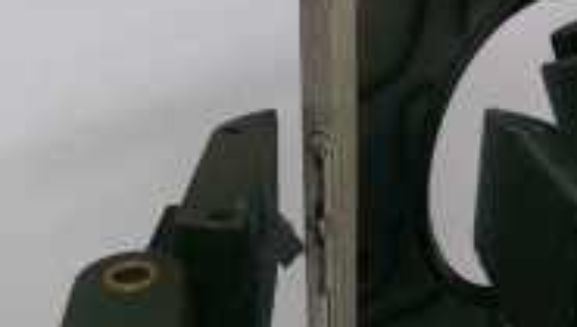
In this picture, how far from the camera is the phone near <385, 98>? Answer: 8.0 centimeters.
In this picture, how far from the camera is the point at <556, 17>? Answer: 33.3 centimeters.
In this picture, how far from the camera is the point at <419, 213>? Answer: 8.7 centimeters.
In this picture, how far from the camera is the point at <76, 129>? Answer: 27.7 centimeters.
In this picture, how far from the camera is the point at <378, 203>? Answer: 8.4 centimeters.
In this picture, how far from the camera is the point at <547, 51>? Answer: 31.9 centimeters.
